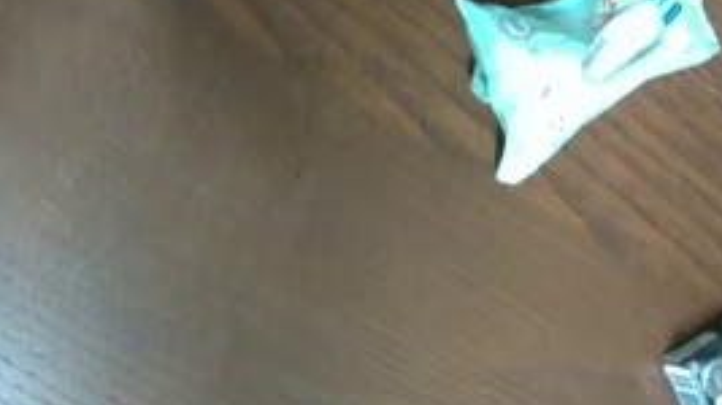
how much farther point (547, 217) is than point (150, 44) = 2.1 in
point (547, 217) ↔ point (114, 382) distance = 7.8 in
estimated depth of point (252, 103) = 14.0 in
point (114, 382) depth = 13.5 in
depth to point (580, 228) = 15.8 in
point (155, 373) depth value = 13.7 in
